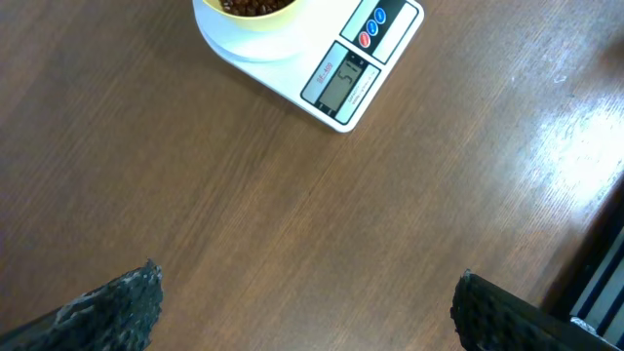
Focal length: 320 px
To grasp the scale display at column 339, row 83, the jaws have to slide right.
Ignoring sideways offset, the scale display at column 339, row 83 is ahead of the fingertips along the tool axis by 253 mm.
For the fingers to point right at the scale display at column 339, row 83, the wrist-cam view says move up.
